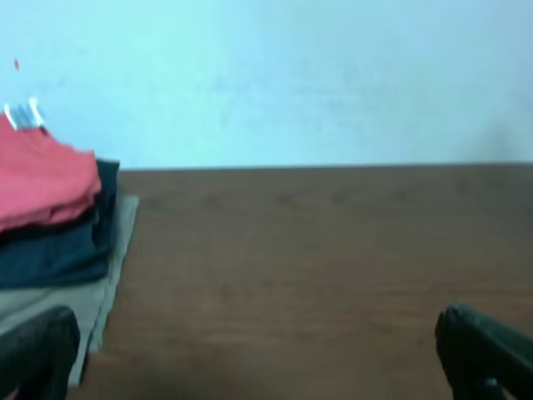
**Question:** Does the end effector need a leftward or rightward shift to align with the navy garment near [37, 255]?
**Answer:** left

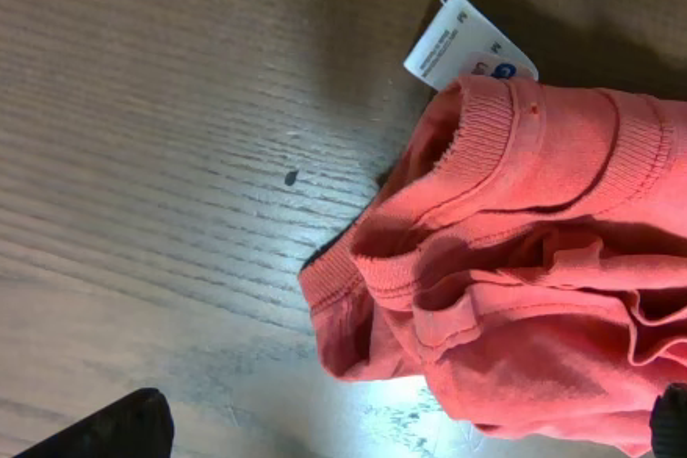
**Question:** Does the end effector need a leftward or rightward shift to align with the white label near [462, 35]?
**Answer:** right

